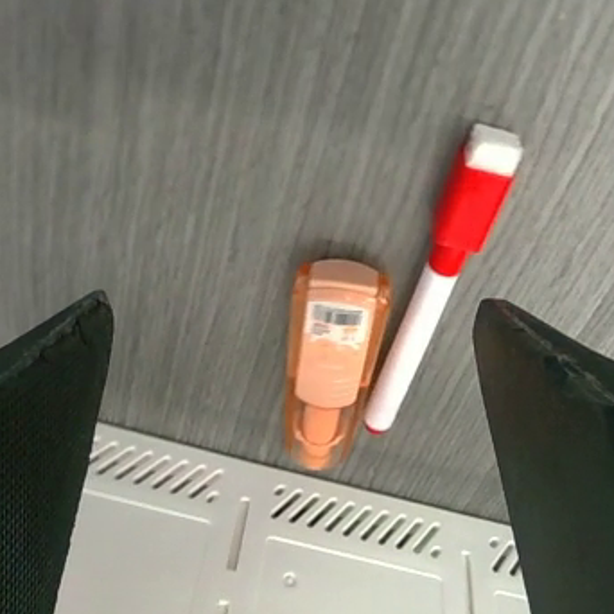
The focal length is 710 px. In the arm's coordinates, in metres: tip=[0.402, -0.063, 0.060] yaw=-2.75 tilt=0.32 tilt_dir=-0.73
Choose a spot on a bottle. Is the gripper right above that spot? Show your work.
Bottle: pixel (340, 304)
Spot straight below the gripper: (325, 193)
Gap right in the picture ≈ 0.006 m
Gap up in the picture ≈ -0.027 m
Picture right, in the arm's axes = (cos(yaw), sin(yaw)) = (cos(-2.75), sin(-2.75)) = (-0.924, -0.382)
Picture up, in the arm's axes = (-sin(yaw), cos(yaw)) = (0.382, -0.924)
Move = gap right * picture right + gap up * picture up = 0.006 * (-0.924, -0.382) + (-0.027) * (0.382, -0.924) = (-0.016, 0.023) m
Goal = tip + move = (0.402, -0.063) + (-0.016, 0.023) = (0.386, -0.040) m
Distance to move = sqrt((-0.016)^2 + 0.023^2) = 0.028 m
Lined up (within 0.02 m)? 0.028 >= 0.02, so no
